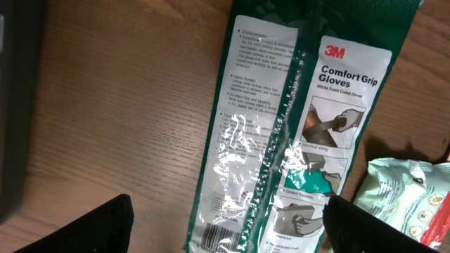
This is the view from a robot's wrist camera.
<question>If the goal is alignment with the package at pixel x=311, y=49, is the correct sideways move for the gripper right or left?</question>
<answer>right</answer>
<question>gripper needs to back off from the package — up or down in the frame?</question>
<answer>down</answer>
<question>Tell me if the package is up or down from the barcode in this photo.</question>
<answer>up</answer>
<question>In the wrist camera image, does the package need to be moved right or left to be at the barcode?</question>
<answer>left</answer>
